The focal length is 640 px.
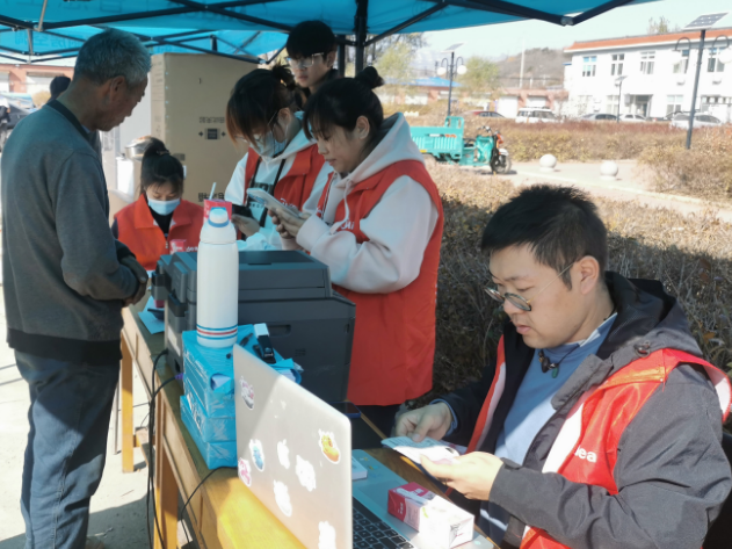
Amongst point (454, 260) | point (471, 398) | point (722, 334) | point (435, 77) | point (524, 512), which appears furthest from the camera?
point (435, 77)

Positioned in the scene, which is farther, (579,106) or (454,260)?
(579,106)

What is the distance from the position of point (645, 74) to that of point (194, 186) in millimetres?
51409

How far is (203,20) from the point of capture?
4.79 metres

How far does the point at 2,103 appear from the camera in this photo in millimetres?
16428

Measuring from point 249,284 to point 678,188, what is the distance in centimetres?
1216

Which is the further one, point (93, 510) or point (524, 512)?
point (93, 510)

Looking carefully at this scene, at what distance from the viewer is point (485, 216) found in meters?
4.76

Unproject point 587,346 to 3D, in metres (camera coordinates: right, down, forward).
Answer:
(0.48, 0.16, 1.40)

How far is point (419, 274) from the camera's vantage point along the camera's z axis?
77.5 inches

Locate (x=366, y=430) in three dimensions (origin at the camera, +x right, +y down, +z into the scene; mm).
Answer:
(0, 388, 1597)

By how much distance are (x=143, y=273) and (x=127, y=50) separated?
68 centimetres

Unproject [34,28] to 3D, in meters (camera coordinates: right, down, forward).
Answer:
(-2.43, -1.80, 4.65)

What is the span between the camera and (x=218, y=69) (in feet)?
17.4

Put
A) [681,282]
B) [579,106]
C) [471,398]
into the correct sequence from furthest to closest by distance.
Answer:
1. [579,106]
2. [681,282]
3. [471,398]

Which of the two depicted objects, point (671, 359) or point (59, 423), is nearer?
point (671, 359)

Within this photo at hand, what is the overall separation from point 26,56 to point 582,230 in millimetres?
9126

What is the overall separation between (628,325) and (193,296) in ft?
3.18

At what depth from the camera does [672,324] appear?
4.07ft

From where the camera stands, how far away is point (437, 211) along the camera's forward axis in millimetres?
1949

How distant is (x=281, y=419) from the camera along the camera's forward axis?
1.00 meters

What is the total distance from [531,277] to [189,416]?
816 mm

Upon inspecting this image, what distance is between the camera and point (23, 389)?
3808mm
